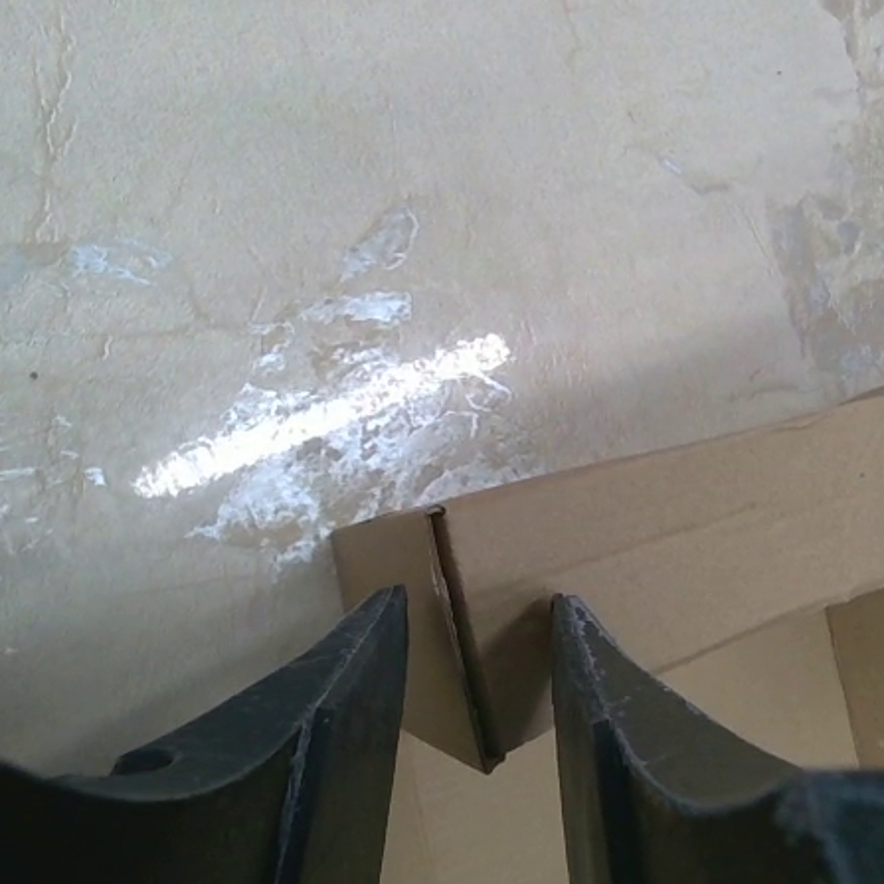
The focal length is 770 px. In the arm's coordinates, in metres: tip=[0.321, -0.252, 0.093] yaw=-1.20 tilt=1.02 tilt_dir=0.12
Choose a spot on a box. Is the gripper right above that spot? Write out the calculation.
Box: pixel (746, 562)
Going straight down, the gripper lands at: (476, 608)
Error right in the picture ≈ 0.062 m
Error up in the picture ≈ 0.009 m
Picture right, in the arm's axes = (cos(yaw), sin(yaw)) = (cos(-1.20), sin(-1.20)) = (0.362, -0.932)
Picture up, in the arm's axes = (-sin(yaw), cos(yaw)) = (0.932, 0.362)
Move = error right × picture right + error up × picture up = 0.062 × (0.362, -0.932) + 0.009 × (0.932, 0.362) = (0.031, -0.055) m
New position = tip + move = (0.321, -0.252) + (0.031, -0.055) = (0.352, -0.307) m
Distance to move = √(0.031² + (-0.055)²) = 0.063 m
Lined up (within 0.02 m)? 0.063 ≥ 0.02, so no
